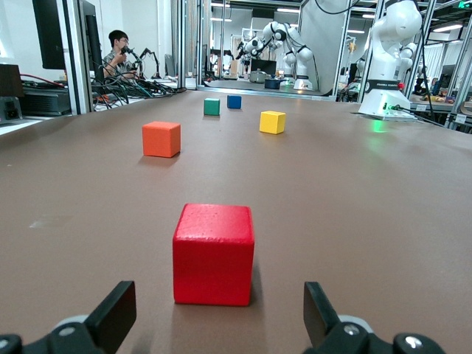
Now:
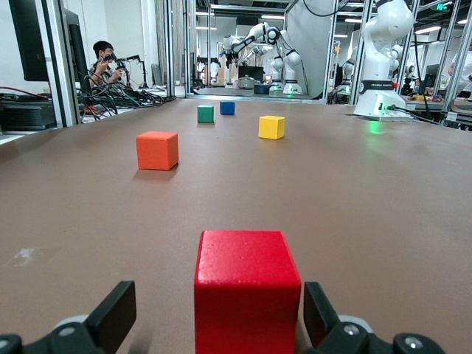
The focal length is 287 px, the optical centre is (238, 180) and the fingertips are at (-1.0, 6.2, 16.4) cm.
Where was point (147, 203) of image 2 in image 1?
[148, 185]
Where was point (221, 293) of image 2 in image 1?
[192, 247]
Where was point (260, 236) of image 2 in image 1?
[231, 209]
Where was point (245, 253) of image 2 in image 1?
[216, 220]
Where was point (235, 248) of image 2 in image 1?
[209, 217]
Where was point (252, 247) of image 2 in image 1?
[222, 216]
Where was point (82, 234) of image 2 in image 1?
[90, 206]
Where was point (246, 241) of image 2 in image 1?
[219, 212]
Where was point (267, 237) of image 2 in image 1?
[236, 210]
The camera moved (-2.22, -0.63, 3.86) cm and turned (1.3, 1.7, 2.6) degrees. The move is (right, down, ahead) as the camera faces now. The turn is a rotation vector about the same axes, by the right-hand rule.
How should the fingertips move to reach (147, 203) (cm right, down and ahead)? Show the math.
In image 1: (148, 185)
Lens distortion: small
Corrected for the turn = (148, 185) rotated by (-1.3, -1.7, -2.6) degrees = (139, 196)
Disparity in x = 139 - 147 = -8 px, too small to triangulate
Depth by eye ~ 31.5 cm
Right of the camera = (x - centre x) * depth / focal length = (147 - 238) * 31.5 / 287 = -10.0 cm
Down from the camera = (y - centre y) * depth / focal length = (203 - 180) * 31.5 / 287 = 2.5 cm
Offset = (right, down, depth) - fingertips = (-10.0, 2.5, 31.5) - (-1.0, 6.2, 16.4) = (-9.0, -3.7, 15.1) cm
Would the fingertips close on that exact spot? no
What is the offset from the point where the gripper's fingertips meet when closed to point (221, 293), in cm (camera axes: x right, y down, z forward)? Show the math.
In image 1: (192, 247)
Lens distortion: small
Corrected for the turn = (192, 247) rotated by (-1.3, -1.7, -2.6) degrees = (186, 257)
Disparity in y = 257 - 293 = -36 px
Pixels from centre = 257 - 180 = 77 px
Depth = (focal length * move down - pixels from centre * move ahead) / disparity = (287 * (-0.63) - 77 * 3.86) / (-36) = (-180.81 - 297.22) / (-36) = -478.03 / (-36) = 13.3 cm
Right of the camera = (x - centre x) * depth / focal length = (221 - 238) * 13.3 / 287 = -0.8 cm
Down from the camera = (y - centre y) * depth / focal length = (293 - 180) * 13.3 / 287 = 5.2 cm
Offset = (right, down, depth) - fingertips = (-0.8, 5.2, 13.3) - (-1.0, 6.2, 16.4) = (0.2, -1.0, -3.1) cm
Would the fingertips close on that exact spot? maybe
